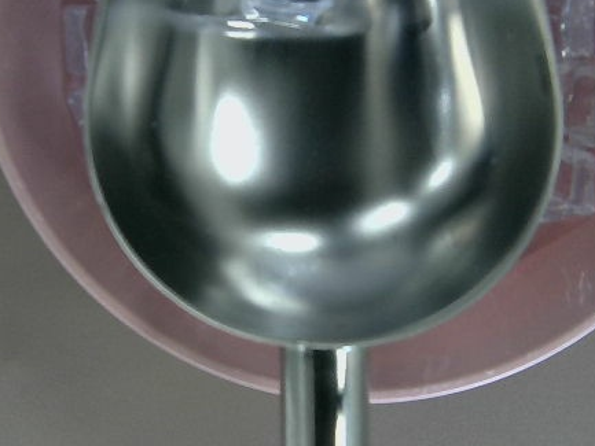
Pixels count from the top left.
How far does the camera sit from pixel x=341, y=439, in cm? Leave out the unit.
12.4
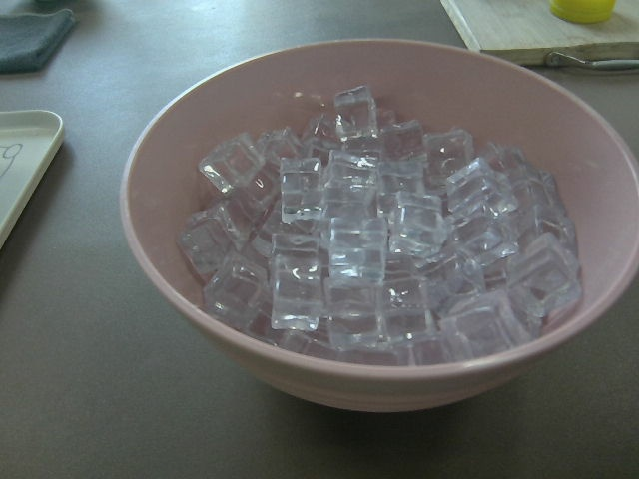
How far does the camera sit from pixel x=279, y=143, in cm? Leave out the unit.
24.8
